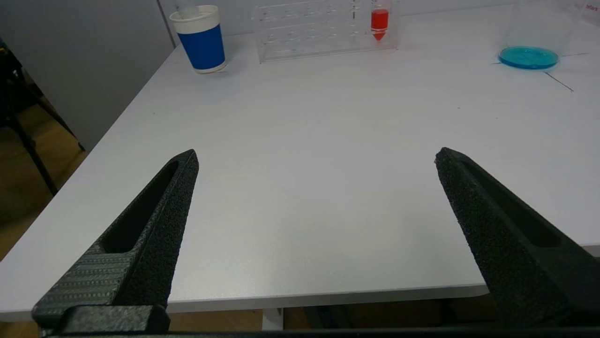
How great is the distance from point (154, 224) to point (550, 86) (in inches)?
17.96

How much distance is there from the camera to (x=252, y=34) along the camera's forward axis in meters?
0.635

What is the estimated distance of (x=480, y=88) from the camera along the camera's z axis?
1.237ft

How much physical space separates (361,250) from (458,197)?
140 mm

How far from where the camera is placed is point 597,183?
25.2 cm

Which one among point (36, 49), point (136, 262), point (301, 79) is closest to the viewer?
point (136, 262)

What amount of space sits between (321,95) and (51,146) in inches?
86.42

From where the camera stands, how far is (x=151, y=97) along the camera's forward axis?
47.0 cm

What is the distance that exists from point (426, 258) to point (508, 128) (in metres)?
0.191

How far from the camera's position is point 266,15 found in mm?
632

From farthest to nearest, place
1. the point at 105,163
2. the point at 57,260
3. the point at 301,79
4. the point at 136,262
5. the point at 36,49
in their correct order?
the point at 36,49 → the point at 301,79 → the point at 105,163 → the point at 57,260 → the point at 136,262

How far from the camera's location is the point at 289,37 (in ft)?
1.743

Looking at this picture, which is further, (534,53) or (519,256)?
(534,53)

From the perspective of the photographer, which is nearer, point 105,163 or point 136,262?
point 136,262

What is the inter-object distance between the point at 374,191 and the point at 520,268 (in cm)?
20.2

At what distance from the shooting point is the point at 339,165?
1.007 feet

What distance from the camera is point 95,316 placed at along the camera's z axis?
0.061 metres

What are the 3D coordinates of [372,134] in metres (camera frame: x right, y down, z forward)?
(0.084, -0.035, 0.336)

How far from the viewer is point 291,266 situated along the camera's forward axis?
23.2 cm

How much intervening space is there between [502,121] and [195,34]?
0.438 m

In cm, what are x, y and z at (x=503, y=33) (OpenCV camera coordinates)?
(33.6, -21.8, 48.8)

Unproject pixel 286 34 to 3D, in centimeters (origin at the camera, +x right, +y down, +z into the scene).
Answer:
(-1.9, -23.9, 54.4)
